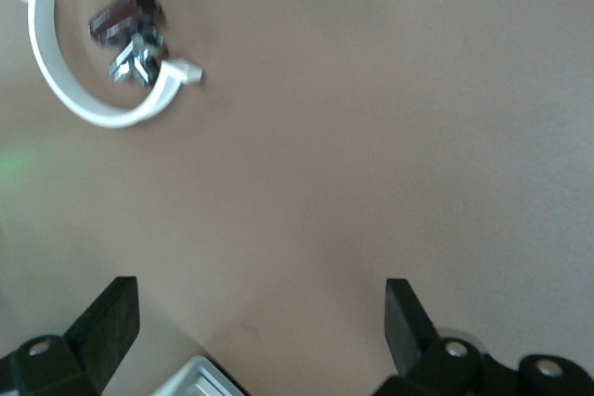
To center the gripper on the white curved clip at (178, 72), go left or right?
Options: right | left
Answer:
left
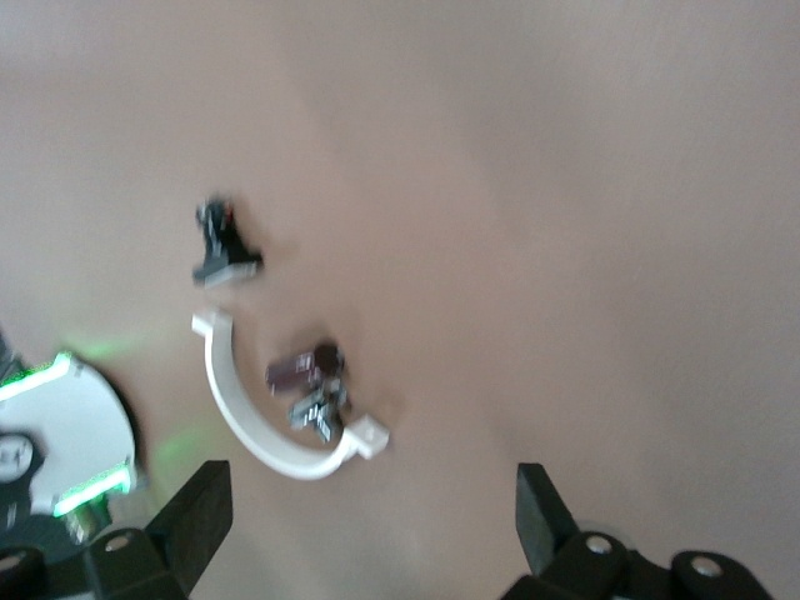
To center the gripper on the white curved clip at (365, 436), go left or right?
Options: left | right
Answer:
left
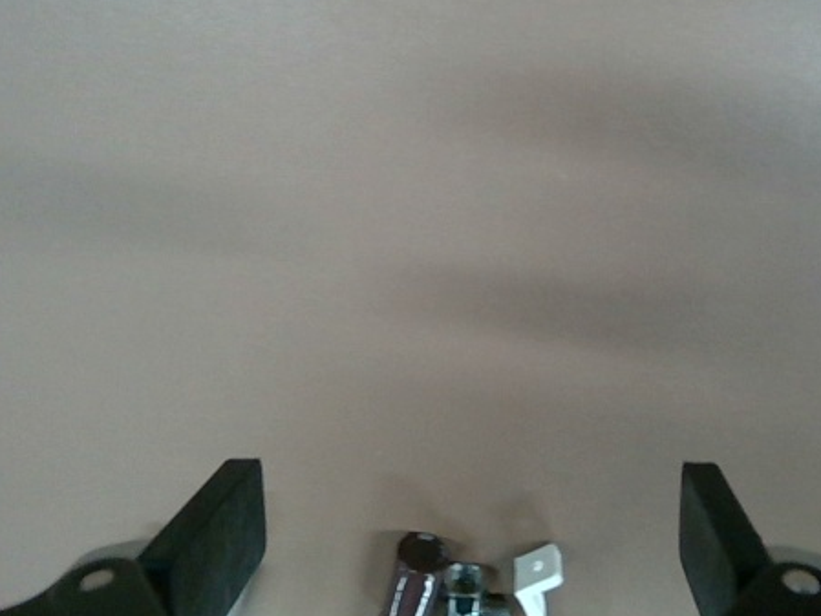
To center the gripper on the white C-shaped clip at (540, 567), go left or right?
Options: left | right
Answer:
right
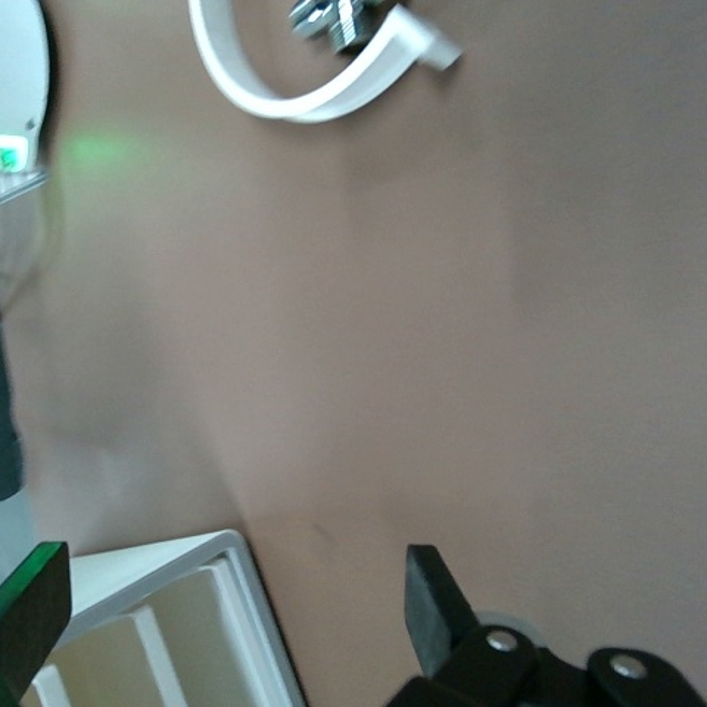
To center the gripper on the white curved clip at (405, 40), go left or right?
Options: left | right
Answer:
right
